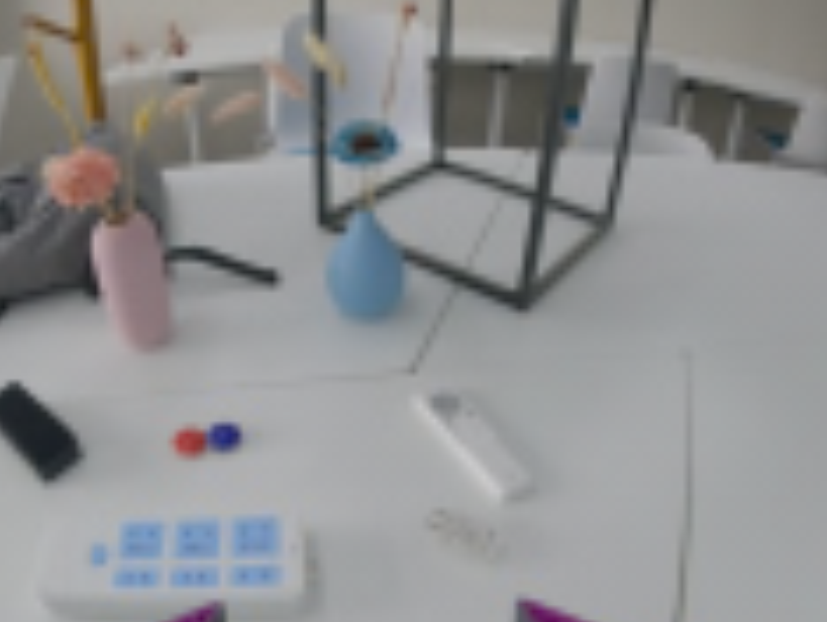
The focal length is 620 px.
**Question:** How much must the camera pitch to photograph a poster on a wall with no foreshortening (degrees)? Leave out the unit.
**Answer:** 34

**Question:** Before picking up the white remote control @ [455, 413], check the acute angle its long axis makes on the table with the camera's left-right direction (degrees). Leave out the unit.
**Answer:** 60

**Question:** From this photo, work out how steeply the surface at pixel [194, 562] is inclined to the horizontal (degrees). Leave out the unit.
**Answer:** 0

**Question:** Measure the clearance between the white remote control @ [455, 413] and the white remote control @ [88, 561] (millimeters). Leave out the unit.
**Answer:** 165

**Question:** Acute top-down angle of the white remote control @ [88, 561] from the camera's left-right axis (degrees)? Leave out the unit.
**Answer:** 9

